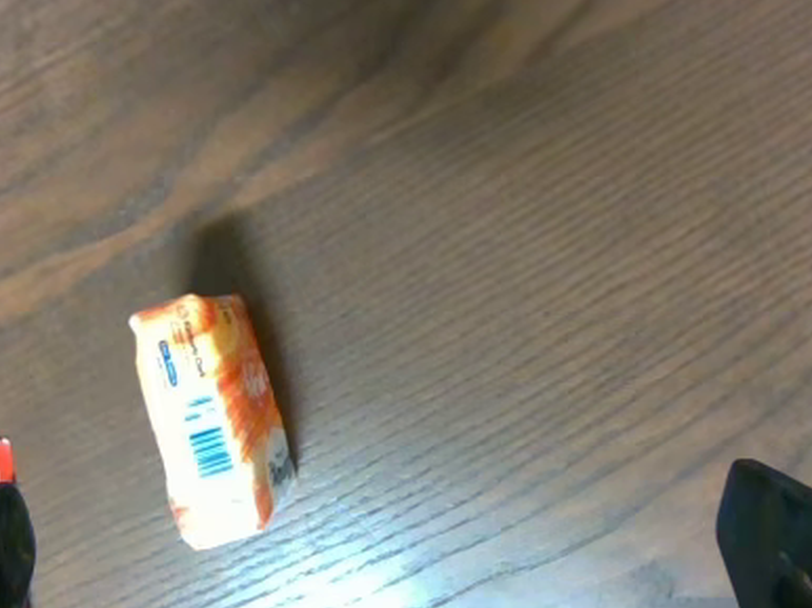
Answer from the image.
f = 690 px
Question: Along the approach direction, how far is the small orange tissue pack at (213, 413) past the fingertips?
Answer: 3.9 inches

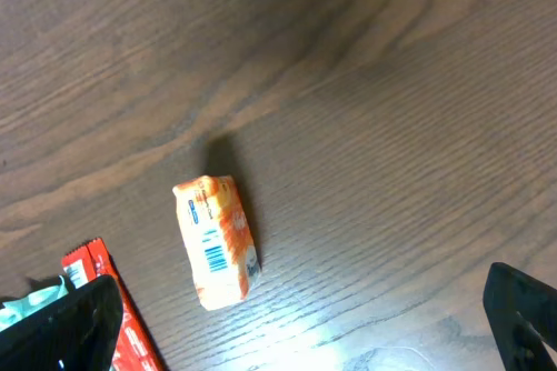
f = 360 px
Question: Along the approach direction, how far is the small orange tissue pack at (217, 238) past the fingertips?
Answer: 3.8 inches

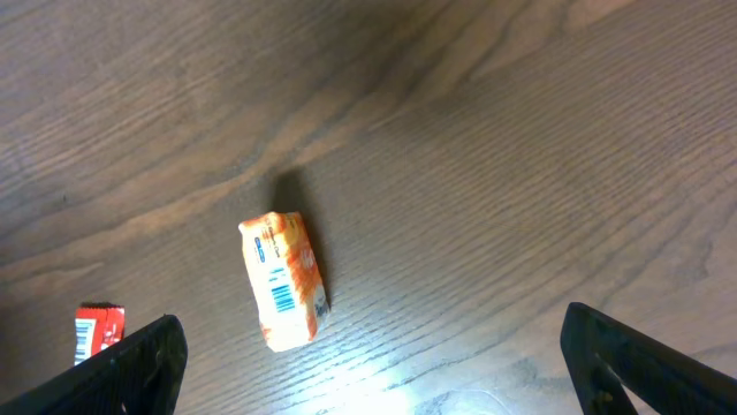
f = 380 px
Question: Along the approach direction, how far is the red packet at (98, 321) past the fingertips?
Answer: 5.4 inches

